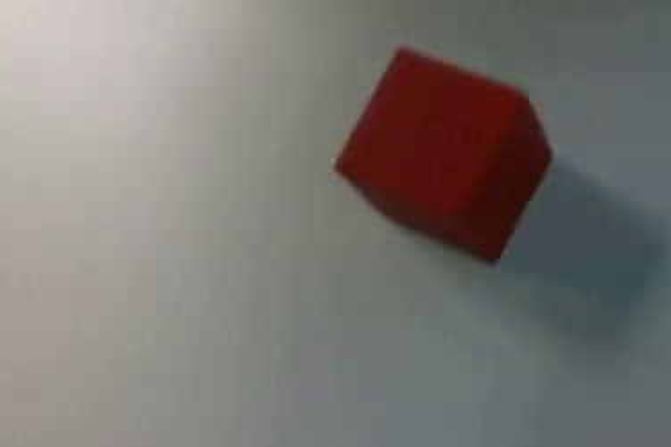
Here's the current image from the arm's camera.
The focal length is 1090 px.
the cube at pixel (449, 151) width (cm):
6.5
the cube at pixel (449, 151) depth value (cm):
34.1
